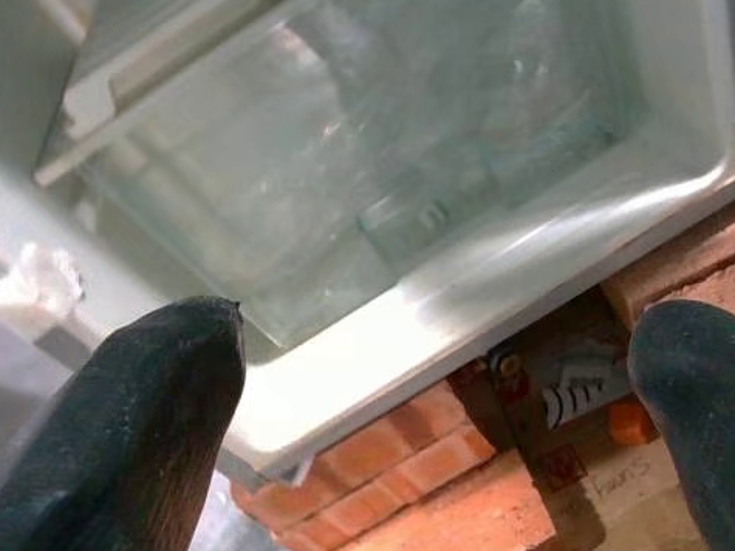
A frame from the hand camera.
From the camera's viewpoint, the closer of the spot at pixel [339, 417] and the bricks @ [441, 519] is the spot at pixel [339, 417].
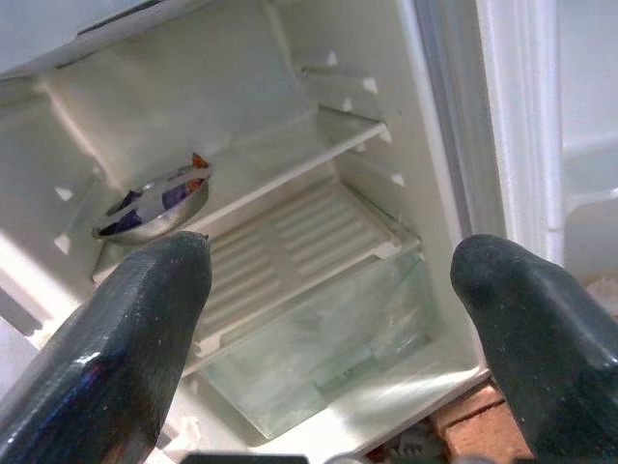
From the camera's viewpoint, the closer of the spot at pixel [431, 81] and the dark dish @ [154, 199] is the spot at pixel [431, 81].
